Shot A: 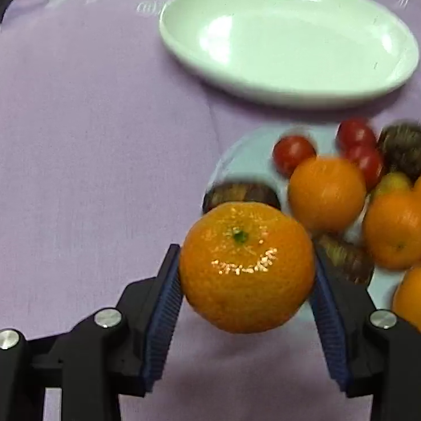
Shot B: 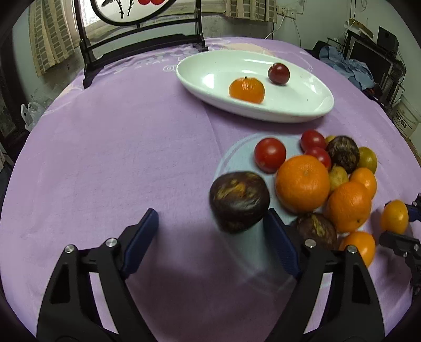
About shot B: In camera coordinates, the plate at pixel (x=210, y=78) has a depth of 241 millimeters.
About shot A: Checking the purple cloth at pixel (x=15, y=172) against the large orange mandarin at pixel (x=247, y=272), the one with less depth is the large orange mandarin.
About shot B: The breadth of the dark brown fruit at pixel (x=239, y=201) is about 42 millimeters.
